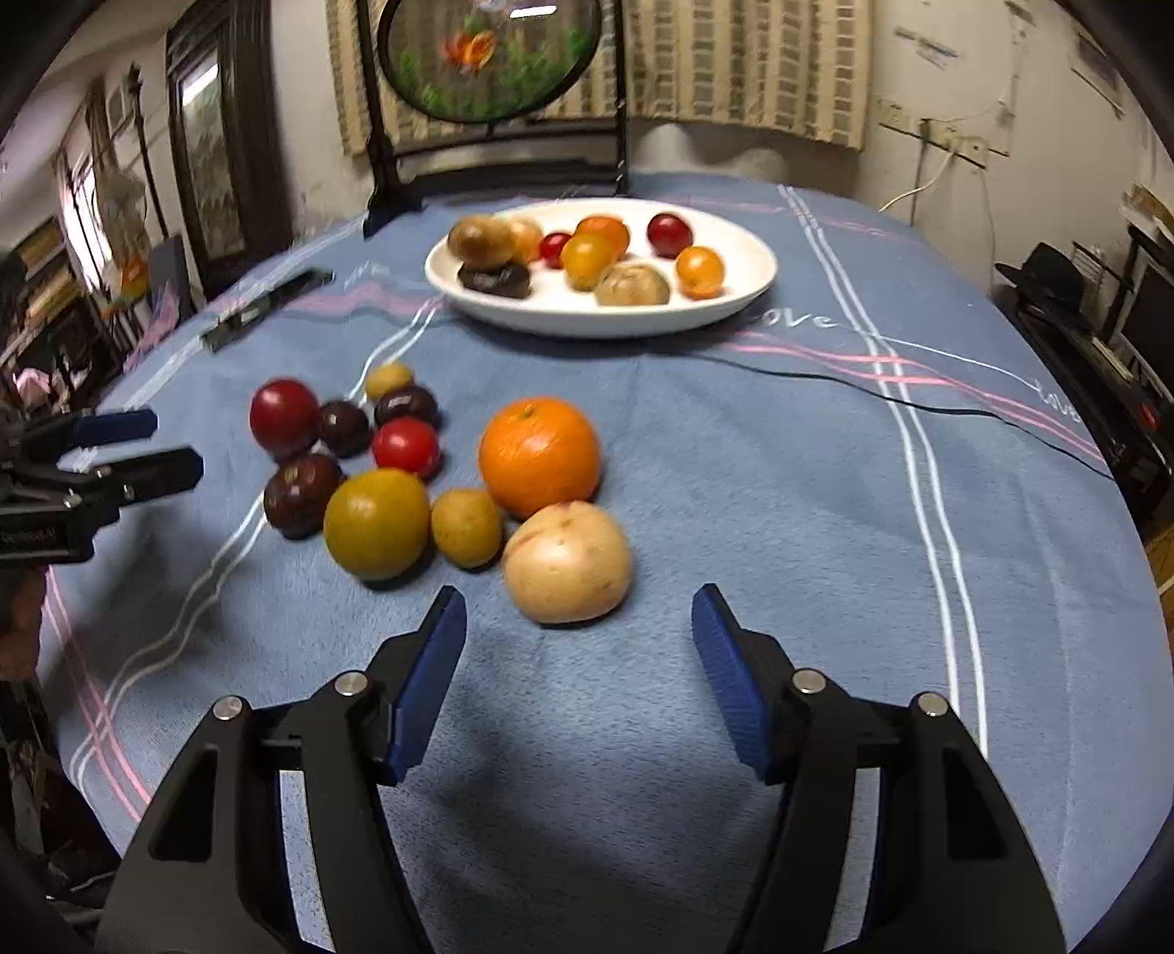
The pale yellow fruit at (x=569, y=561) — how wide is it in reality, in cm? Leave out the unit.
3.9
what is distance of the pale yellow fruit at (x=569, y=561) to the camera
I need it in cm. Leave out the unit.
12.9
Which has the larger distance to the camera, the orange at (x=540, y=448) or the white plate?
white plate
